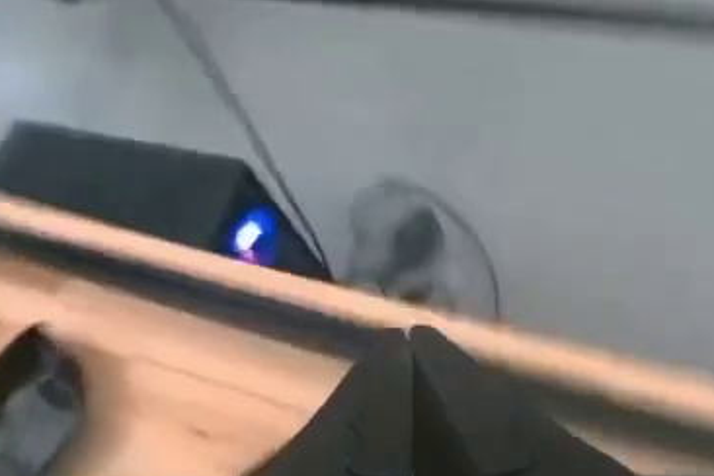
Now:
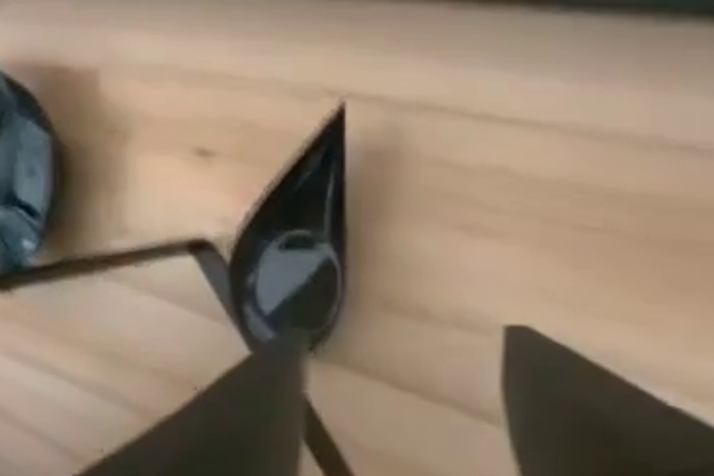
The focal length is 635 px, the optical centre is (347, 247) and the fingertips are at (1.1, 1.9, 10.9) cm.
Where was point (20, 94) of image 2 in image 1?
[63, 364]
